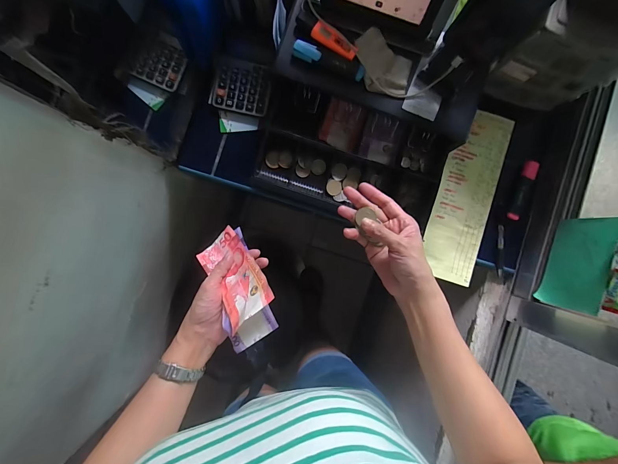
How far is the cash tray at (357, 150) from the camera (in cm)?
51.6
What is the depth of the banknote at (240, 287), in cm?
37.6
